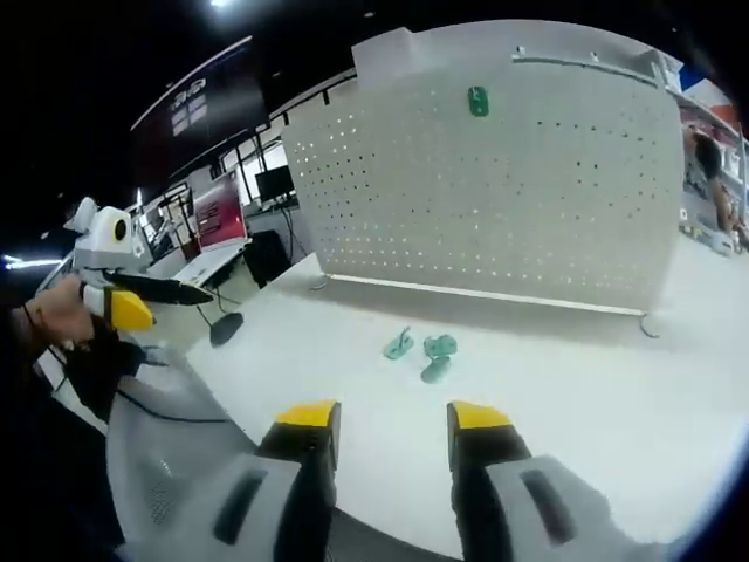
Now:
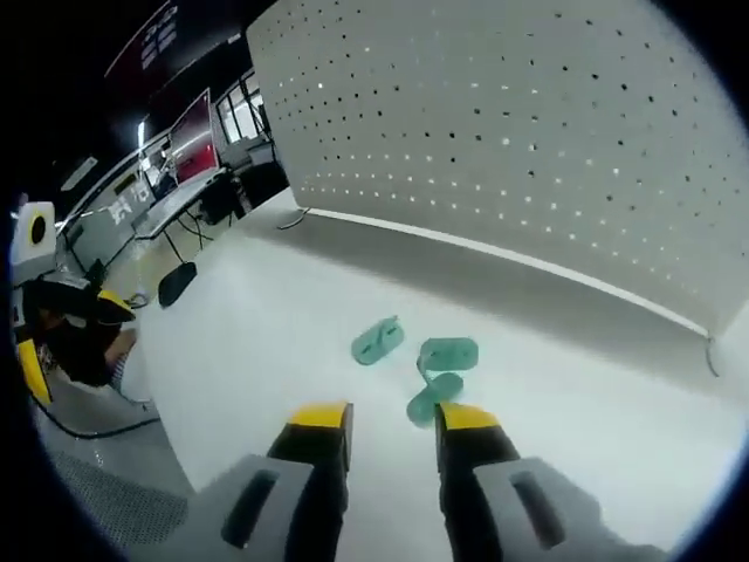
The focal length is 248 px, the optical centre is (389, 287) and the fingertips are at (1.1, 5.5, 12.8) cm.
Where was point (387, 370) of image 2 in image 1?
[407, 361]
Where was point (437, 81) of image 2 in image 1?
[437, 175]
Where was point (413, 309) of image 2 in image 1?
[419, 328]
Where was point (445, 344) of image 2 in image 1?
[440, 340]
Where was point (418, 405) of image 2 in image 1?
[428, 373]
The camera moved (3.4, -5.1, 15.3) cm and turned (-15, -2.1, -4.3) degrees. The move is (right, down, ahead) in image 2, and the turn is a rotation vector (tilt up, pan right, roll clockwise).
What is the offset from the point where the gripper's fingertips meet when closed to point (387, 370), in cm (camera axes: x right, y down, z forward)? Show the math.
Match in image 1: (407, 361)
Lens distortion: small
With the camera's turn undone = (407, 361) rotated by (15, 2.1, 4.3) degrees = (412, 296)
Shift in y = 296 − 370 = -74 px
Pixels from centre = 296 − 287 = 9 px
Depth = (focal length × move down − pixels from centre × move ahead) ÷ shift = (248 × (-5.1) − 9 × 15.3) ÷ (-74) = (-1264.8 − 137.7) ÷ (-74) = -1402.5 ÷ (-74) = 19.0 cm
Right of the camera ≈ -0.1 cm
Down from the camera ≈ 6.6 cm
Offset = (right, down, depth) − fingertips = (-0.1, 6.6, 19.0) − (1.1, 5.5, 12.8) = (-1.2, 1.1, 6.2) cm
Between the fingers? no
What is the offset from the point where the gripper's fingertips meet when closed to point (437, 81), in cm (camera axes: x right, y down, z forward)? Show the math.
Match in image 1: (437, 175)
Lens distortion: too large to triangulate
Depth by eye ≈ 15.8 cm
Right of the camera ≈ 4.2 cm
Down from the camera ≈ -18.1 cm
Offset = (right, down, depth) − fingertips = (4.2, -18.1, 15.8) − (1.1, 5.5, 12.8) = (3.1, -23.6, 3.0) cm
Between the fingers? no
